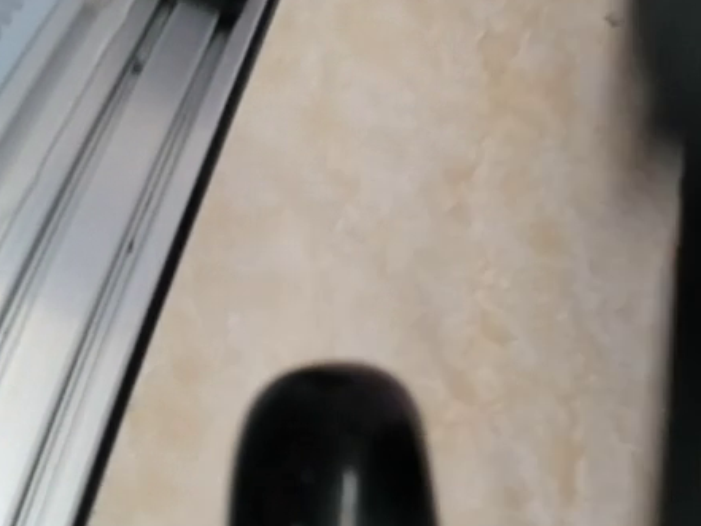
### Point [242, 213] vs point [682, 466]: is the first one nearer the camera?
No

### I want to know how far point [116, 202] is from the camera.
31.1 centimeters

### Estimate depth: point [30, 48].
32.6 centimeters

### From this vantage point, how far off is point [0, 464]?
24.6 centimeters

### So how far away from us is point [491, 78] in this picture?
45.5 centimeters

